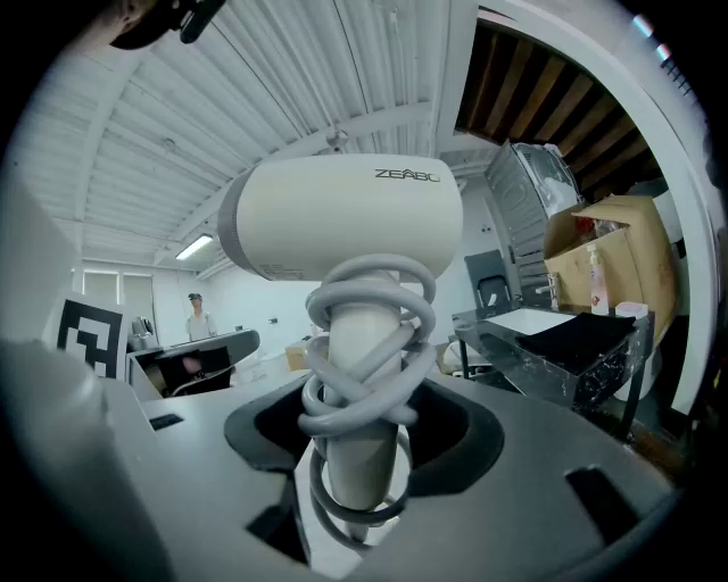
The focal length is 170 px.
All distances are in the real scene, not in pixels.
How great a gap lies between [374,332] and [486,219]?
134.86 inches

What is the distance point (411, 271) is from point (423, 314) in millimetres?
24

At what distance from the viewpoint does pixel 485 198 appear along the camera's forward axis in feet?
8.250

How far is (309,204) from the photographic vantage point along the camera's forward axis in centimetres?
8.4

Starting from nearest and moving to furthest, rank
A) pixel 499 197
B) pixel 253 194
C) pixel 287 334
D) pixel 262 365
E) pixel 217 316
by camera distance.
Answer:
pixel 253 194 < pixel 499 197 < pixel 262 365 < pixel 287 334 < pixel 217 316

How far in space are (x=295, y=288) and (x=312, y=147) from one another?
2264mm

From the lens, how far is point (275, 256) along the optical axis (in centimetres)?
9.4

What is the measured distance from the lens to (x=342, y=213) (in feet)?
0.279

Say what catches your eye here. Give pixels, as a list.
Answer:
- cord (366, 292)
- tabletop (531, 365)

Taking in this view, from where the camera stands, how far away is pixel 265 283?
3182mm

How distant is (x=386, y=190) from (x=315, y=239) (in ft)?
0.151

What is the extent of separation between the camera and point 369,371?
2.97 inches

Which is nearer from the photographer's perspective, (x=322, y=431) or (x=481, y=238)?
(x=322, y=431)

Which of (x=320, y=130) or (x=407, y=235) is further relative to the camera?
(x=320, y=130)

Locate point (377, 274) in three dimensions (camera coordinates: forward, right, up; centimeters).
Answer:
(9.1, 0.7, 0.7)

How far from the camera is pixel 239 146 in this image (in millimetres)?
1239

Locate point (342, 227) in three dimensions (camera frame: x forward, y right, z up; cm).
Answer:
(8.7, -1.1, 3.1)

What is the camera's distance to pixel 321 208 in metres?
0.085
